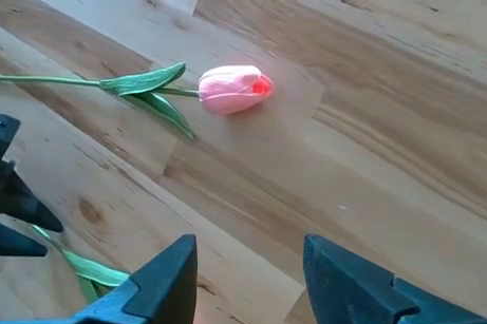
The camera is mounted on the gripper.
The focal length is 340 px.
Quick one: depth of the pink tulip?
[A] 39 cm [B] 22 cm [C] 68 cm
B
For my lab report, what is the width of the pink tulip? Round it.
3 cm
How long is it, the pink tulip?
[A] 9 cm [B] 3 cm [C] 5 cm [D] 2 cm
C
